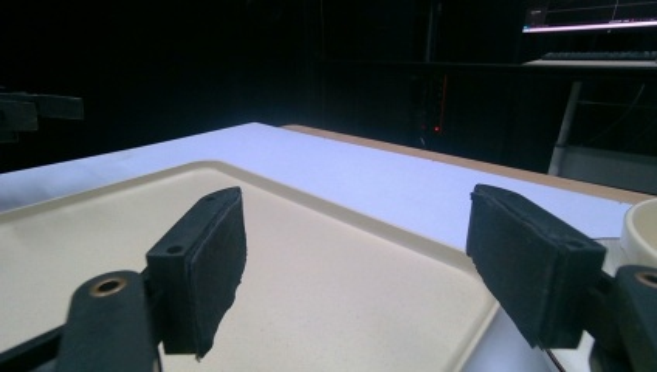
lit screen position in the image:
<589, 16>
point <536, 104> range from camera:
1486 millimetres.
